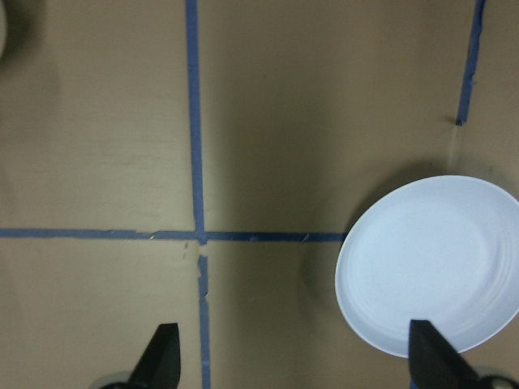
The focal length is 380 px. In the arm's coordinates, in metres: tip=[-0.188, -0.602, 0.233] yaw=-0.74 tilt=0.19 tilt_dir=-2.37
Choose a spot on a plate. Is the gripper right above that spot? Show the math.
Plate: pixel (431, 254)
Spot straight below the gripper: (276, 182)
Error right in the picture ~ 0.171 m
Error up in the picture ~ -0.084 m
Picture right, in the arm's axes = (cos(yaw), sin(yaw)) = (cos(-0.74), sin(-0.74)) = (0.738, -0.674)
Picture up, in the arm's axes = (-sin(yaw), cos(yaw)) = (0.674, 0.738)
Move = error right * picture right + error up * picture up = 0.171 * (0.738, -0.674) + (-0.084) * (0.674, 0.738) = (0.070, -0.177) m
Target = tip + move = (-0.188, -0.602) + (0.070, -0.177) = (-0.118, -0.779) m
Distance to move = sqrt(0.070**2 + (-0.177)**2) = 0.190 m
Lined up (within 0.02 m)? 0.190 >= 0.02, so no
